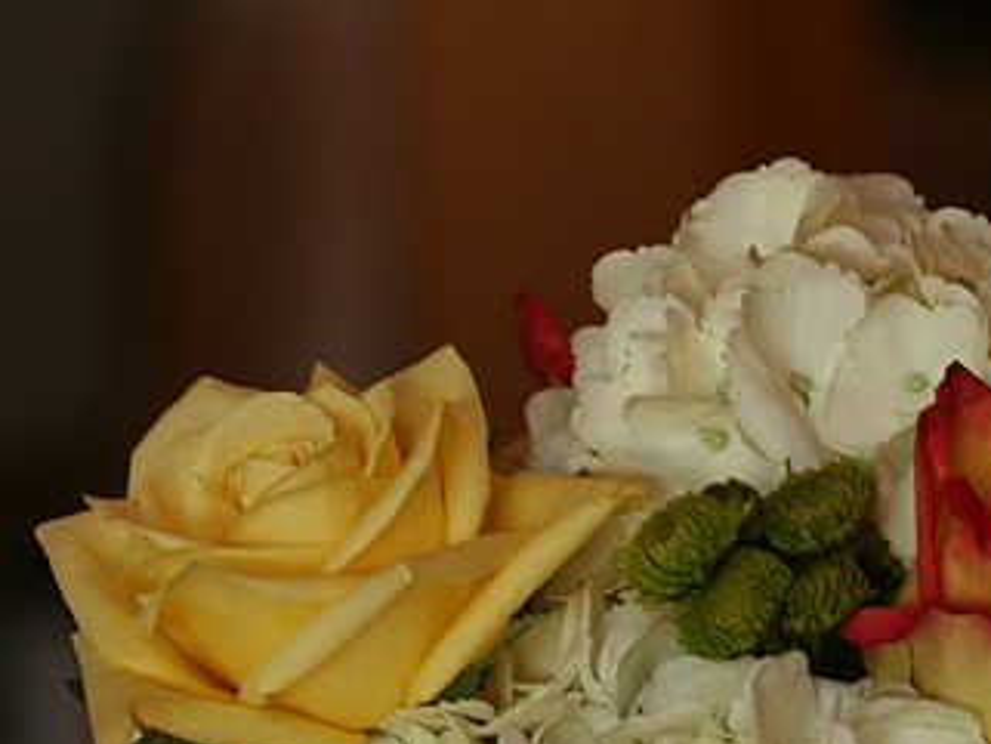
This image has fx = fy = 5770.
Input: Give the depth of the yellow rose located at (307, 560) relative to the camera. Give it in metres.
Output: 0.841 metres
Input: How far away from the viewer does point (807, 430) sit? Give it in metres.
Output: 0.851 metres
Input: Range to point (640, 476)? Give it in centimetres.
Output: 86.4 centimetres
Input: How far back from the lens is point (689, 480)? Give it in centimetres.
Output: 86.1 centimetres
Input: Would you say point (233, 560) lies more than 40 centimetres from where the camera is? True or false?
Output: True
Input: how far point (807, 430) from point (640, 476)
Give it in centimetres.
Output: 2.9 centimetres
